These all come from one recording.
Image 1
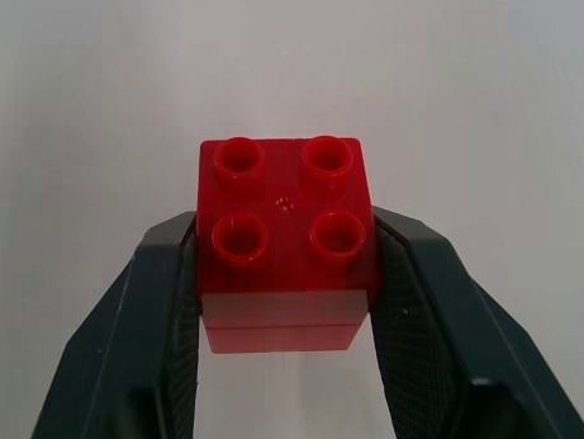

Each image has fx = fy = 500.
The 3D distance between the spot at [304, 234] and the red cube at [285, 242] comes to 3 millimetres.
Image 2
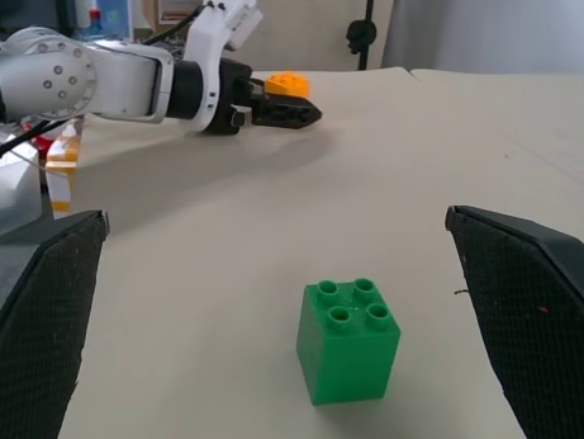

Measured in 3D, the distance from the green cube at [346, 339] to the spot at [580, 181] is 332 millimetres.
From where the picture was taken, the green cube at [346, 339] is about 194 millimetres away.
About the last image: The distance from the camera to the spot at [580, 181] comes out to 430 millimetres.
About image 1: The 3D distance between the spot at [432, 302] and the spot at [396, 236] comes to 15 millimetres.
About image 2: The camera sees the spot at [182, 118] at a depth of 399 millimetres.
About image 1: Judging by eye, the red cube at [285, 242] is 84 millimetres from the camera.
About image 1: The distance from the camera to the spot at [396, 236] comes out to 79 millimetres.
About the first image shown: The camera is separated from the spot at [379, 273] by 83 millimetres.
